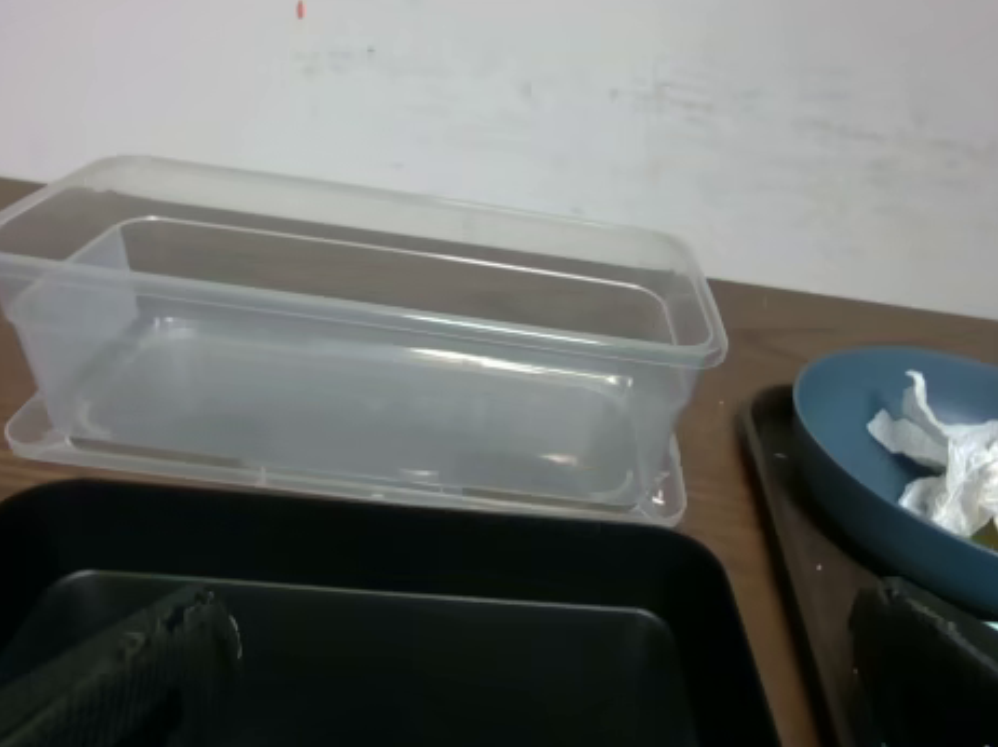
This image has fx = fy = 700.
Which of the two, the black tray at (338, 629) or the wrapper, is farther from the gripper's fingertips right now?

the wrapper

relative to the tub at (359, 327), is the wrapper left or right in the picture?

right

Image-space vertical direction needed to move the tub at (359, 327) onto the black tray at (338, 629): up or down?

down

